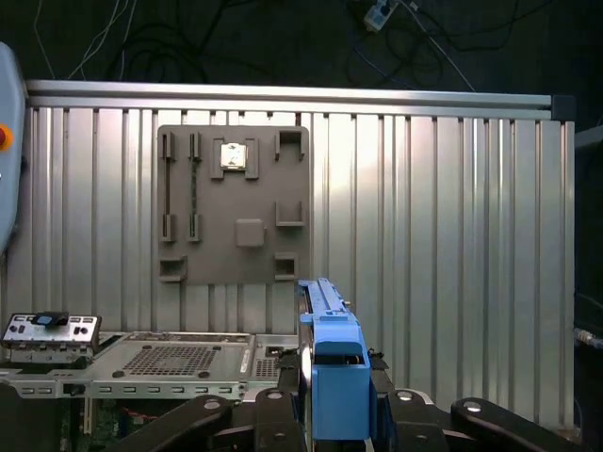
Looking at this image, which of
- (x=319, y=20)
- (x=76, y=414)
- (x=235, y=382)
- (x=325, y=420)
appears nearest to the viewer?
(x=325, y=420)

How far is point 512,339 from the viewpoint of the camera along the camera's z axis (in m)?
0.543

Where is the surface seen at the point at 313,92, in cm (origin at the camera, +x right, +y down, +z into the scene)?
(1.7, -19.5, 52.6)

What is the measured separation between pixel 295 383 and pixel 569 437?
0.620m

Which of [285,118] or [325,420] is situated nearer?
[325,420]

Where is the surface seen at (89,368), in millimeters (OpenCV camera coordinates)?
(-212, 138, 369)

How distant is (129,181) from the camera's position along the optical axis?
0.509 metres

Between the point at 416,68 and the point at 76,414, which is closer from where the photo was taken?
the point at 76,414

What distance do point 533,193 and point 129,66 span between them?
52.26 inches

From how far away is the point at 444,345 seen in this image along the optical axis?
0.537m

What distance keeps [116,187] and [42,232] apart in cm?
11.6

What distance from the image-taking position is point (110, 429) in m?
0.488

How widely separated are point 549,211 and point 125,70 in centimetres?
135.9

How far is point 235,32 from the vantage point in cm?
132.0

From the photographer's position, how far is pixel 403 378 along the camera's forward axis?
1.749ft

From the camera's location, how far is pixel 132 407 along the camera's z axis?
1.151 feet

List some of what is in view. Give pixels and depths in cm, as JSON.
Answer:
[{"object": "disk", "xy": [334, 362], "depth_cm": 13.7}]

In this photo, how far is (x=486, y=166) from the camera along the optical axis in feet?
1.785
